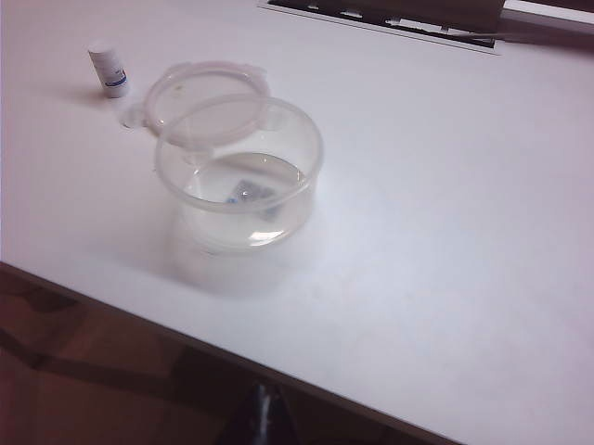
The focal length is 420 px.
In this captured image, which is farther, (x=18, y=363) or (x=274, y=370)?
(x=18, y=363)

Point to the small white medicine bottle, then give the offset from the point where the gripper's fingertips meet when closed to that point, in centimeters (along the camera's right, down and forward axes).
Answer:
(108, 69), offset (-23.2, -22.5, 43.0)

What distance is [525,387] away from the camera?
333 millimetres

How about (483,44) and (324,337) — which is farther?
(483,44)

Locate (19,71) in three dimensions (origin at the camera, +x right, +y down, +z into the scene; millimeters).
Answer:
(-398, -211, 595)

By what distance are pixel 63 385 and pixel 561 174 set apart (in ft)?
3.782

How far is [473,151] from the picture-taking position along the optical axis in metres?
0.499

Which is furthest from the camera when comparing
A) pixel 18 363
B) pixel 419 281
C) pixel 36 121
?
pixel 18 363

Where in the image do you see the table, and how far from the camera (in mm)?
[445, 233], 425 mm

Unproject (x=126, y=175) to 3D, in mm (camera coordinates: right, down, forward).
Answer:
(-196, -51, 472)

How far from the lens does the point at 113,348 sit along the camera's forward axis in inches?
43.72

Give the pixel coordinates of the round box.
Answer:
(316,158)

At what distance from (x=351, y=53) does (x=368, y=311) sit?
41.7 cm

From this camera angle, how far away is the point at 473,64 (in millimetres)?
611

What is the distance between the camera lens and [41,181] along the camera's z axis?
18.34 inches

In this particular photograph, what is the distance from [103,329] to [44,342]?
0.152 meters

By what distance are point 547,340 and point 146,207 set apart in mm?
397

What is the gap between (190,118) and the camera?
412mm

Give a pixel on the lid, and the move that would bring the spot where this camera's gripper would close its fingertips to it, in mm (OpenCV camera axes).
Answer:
[200,88], offset (-129, -217, 476)

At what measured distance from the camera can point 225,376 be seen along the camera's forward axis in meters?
1.060

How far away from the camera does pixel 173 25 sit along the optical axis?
0.674 meters
